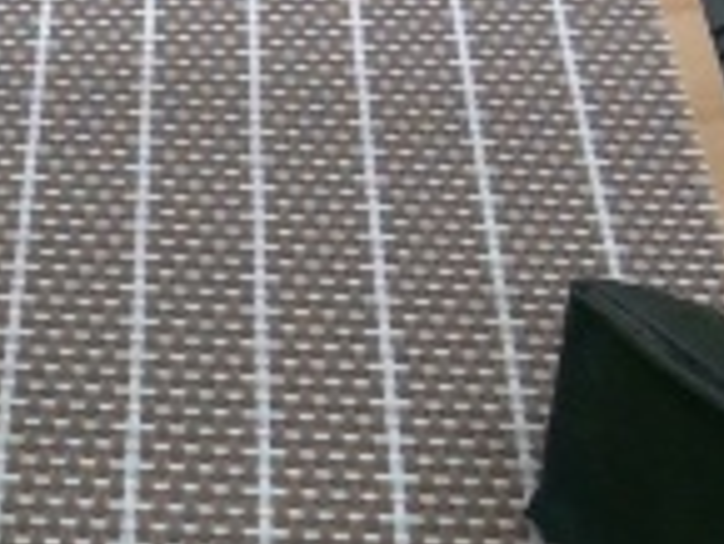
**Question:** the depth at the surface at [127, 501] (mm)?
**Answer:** around 102 mm

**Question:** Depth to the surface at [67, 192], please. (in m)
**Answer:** around 0.118 m

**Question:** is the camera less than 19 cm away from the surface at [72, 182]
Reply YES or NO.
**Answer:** YES

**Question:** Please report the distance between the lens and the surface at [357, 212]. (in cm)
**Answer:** around 12.5 cm

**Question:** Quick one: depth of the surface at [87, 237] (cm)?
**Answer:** around 11.6 cm

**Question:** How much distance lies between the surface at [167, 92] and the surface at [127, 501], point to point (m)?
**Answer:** around 0.051 m

